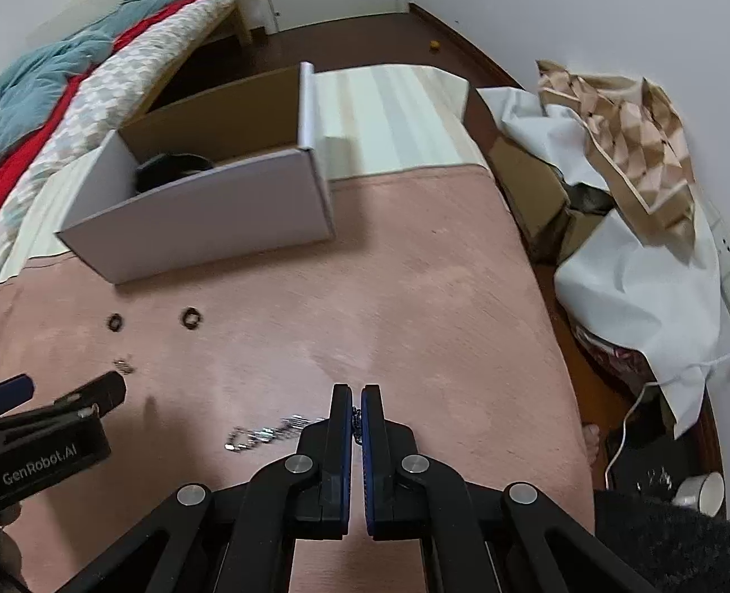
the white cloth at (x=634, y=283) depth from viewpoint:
0.47 meters.
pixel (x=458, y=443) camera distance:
0.15 meters.
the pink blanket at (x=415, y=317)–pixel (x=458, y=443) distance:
0.07 meters.
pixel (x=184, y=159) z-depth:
0.25 meters.
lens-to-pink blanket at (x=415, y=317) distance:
0.18 meters.
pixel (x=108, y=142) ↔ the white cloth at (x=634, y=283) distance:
0.74 meters.
